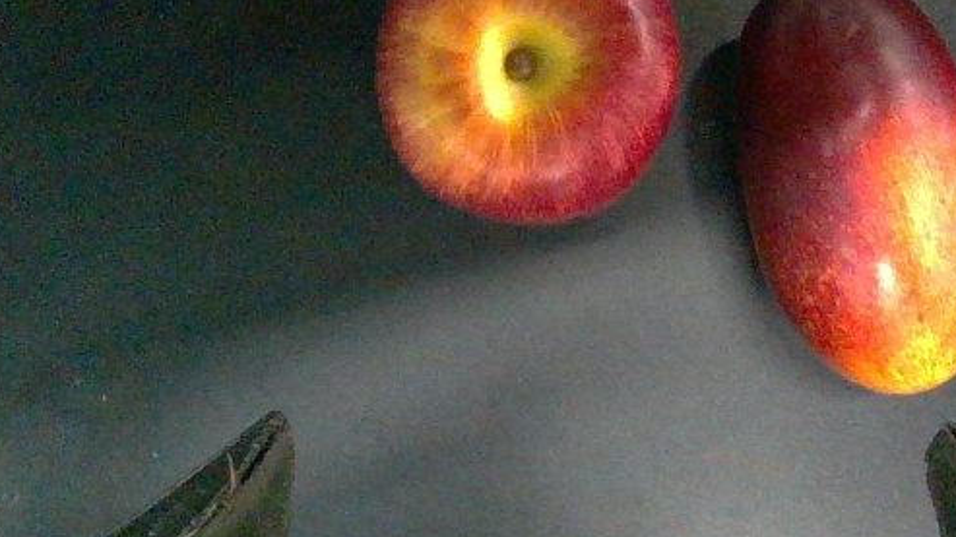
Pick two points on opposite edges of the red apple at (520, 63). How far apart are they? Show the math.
Real span ≈ 7.1 cm
Edge pixels: (379, 63), (679, 63)
Apparent span = 679 − 379 = 300 px
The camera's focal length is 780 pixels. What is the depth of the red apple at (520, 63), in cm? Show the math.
Depth = focal length × real span ÷ apparent span = 780 × 7.1 ÷ 300 = 18.5 cm
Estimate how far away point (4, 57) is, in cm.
23.2
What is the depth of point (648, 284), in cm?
24.1
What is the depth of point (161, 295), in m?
0.237
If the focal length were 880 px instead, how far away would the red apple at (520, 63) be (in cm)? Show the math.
Depth = focal length × real span ÷ apparent span = 880 × 7.1 ÷ 300 = 20.8 cm
